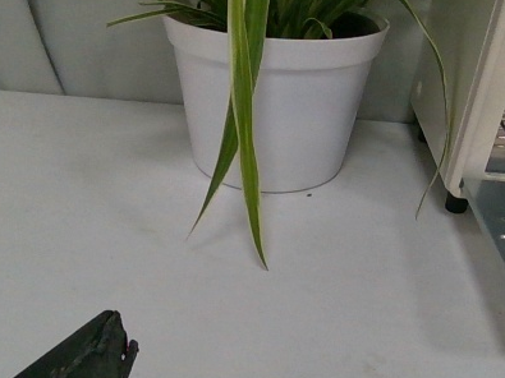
What is the forward (approach-axis) distance from the jaw tips to the oven seen at (486, 64) in centimeters?
26.4 cm.
In the left-right direction, how far is the oven seen at (486, 64) from the fingers in centimeters?
Right by 12.5 cm.
